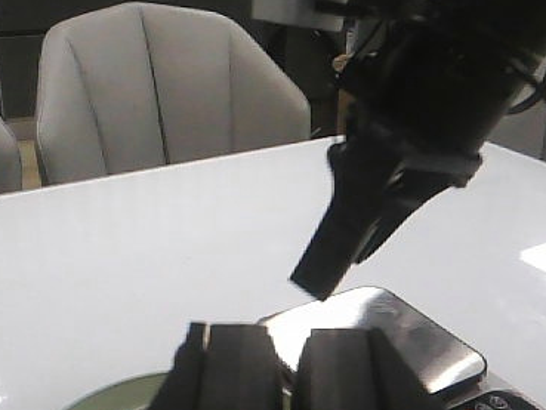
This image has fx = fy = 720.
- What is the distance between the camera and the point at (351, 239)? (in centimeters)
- Approximately 34.0 centimeters
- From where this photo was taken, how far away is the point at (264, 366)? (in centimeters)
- Approximately 10.4 centimeters
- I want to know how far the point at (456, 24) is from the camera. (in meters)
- Approximately 0.300 meters
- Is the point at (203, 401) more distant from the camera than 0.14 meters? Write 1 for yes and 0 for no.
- 0
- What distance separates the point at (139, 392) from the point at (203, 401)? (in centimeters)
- Approximately 44.0 centimeters
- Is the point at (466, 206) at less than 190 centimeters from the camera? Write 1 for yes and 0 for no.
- 1
